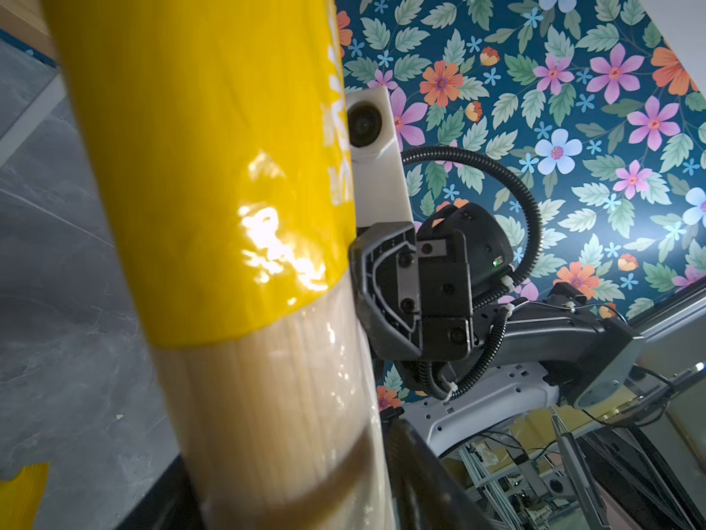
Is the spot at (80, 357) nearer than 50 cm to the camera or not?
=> yes
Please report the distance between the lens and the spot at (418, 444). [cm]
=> 8.4 cm
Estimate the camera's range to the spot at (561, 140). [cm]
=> 69.8 cm
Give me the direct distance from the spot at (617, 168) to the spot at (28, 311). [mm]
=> 968 mm
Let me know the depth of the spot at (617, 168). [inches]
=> 27.7 in
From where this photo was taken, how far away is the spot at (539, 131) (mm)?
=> 696 mm
